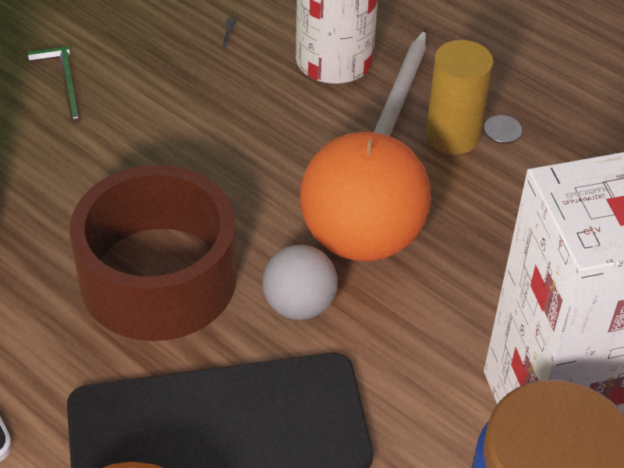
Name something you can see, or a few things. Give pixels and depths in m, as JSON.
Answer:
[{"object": "hex key", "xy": [66, 76], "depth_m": 0.860}, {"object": "pen", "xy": [402, 86], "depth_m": 0.854}]

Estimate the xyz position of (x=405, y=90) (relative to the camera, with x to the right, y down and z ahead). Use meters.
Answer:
(0.062, -0.095, 0.854)

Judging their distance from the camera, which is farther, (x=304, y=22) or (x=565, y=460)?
(x=304, y=22)

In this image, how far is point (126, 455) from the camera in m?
0.67

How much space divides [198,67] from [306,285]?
234 mm

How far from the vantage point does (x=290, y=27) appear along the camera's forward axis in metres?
0.91

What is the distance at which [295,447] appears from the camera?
0.67m

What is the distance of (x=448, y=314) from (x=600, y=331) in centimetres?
15.8

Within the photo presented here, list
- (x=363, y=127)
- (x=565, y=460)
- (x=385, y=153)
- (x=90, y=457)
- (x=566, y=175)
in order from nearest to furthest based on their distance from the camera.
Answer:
(x=565, y=460)
(x=566, y=175)
(x=90, y=457)
(x=385, y=153)
(x=363, y=127)

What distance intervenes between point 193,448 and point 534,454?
20.2cm

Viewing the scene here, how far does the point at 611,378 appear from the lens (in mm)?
631

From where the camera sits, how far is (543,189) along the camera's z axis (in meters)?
0.58

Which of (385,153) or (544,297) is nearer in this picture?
(544,297)

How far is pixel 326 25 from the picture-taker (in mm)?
826

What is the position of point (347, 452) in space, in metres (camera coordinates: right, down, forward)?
(0.019, 0.114, 0.673)

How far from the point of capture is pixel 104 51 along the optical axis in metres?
0.89

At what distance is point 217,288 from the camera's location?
2.361ft

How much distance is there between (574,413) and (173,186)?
0.29 metres
